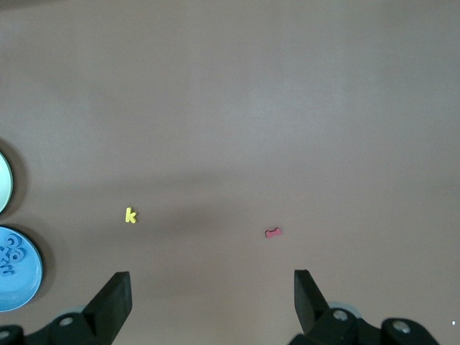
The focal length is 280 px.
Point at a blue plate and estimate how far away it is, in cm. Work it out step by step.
Location: (21, 267)
Edges: (21, 234), (21, 306)
Size in the image = 306 − 234 = 72 px
Physical size ≈ 16.2 cm
Distance from the camera = focal length × physical size / size in the image = 280 × 16.2 / 72 = 63.0 cm
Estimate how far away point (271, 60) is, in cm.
57.6
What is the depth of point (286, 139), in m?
0.60
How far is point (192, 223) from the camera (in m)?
0.62
